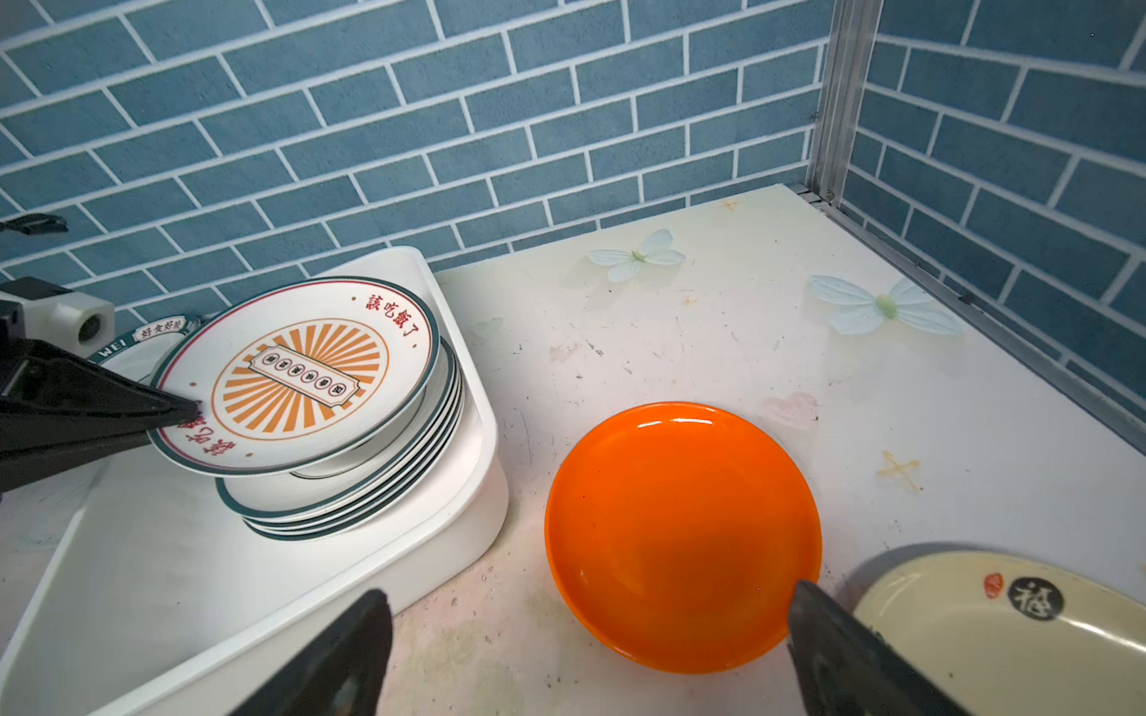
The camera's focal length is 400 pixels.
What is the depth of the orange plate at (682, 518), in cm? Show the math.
Physical size ≈ 14.8 cm
Opposite edges: (619, 652), (743, 420)
Apparent size = √((743 - 619)² + (652 - 420)²) = 263 px
Distance = focal length × physical size / apparent size = 400 × 14.8 / 263 = 22.5 cm
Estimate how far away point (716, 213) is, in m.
0.503
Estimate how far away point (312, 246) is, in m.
0.531
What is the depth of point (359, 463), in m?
0.273
